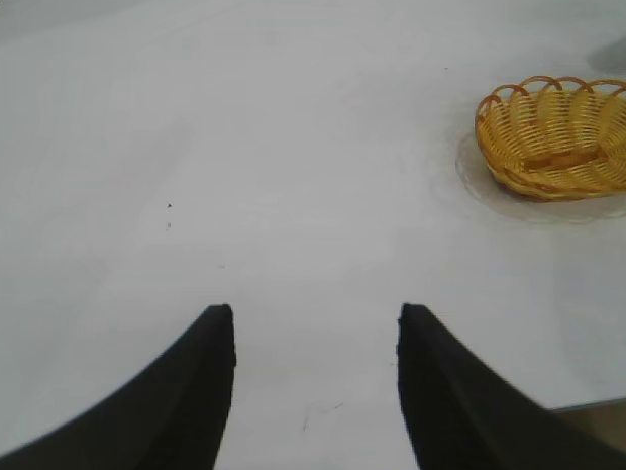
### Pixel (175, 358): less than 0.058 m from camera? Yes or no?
No

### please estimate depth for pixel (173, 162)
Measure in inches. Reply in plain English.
Pixel (173, 162) appears at a camera distance of 17 in.

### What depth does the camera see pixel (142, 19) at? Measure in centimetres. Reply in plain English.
Pixel (142, 19) has a depth from the camera of 55 cm.

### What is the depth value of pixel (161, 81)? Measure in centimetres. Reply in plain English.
The distance from the camera to pixel (161, 81) is 50 cm.

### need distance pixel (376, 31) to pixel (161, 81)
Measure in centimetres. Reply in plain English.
Pixel (376, 31) and pixel (161, 81) sit about 23 cm from each other.

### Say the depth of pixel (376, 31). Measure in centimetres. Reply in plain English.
In camera coordinates, pixel (376, 31) has a depth of 54 cm.

